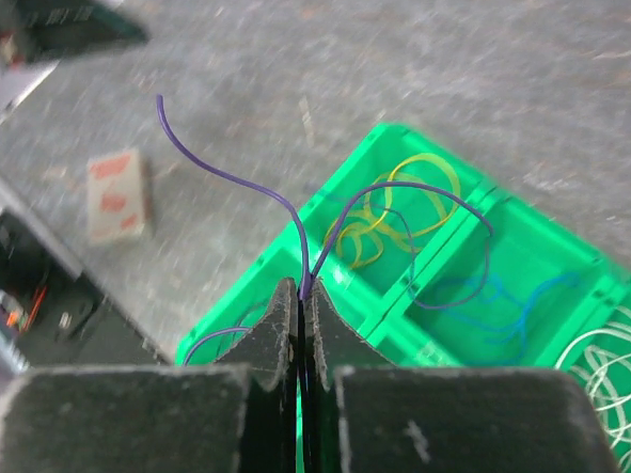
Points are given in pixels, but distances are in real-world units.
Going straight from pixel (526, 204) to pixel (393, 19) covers 30.2 cm.
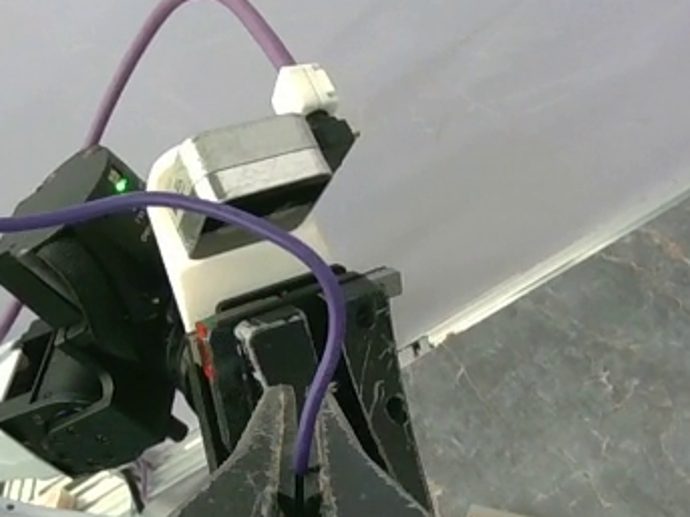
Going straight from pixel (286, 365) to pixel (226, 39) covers 44.8 cm.
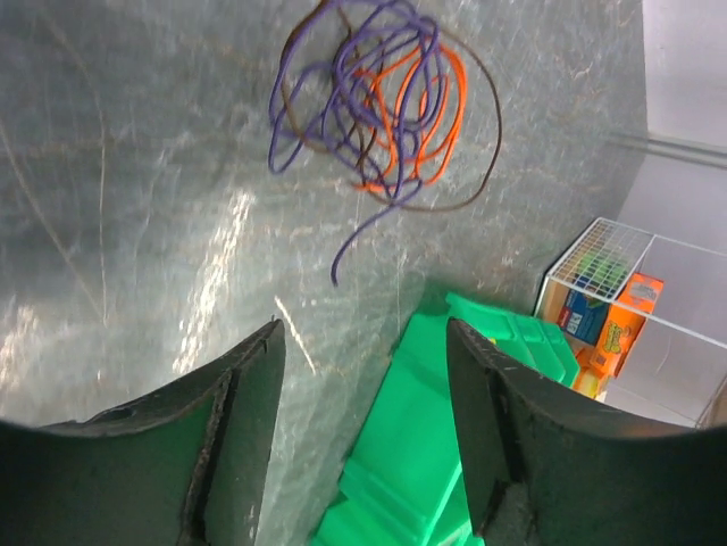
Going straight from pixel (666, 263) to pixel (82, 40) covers 90.9 cm.
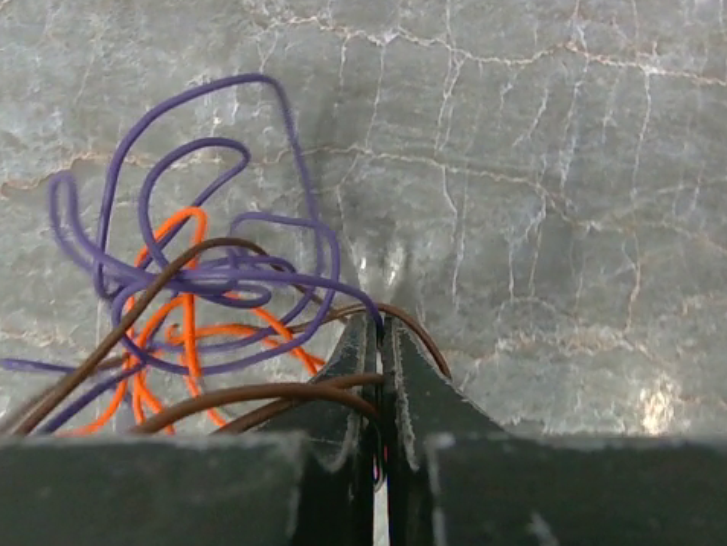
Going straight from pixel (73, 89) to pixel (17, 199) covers 4.2 cm.
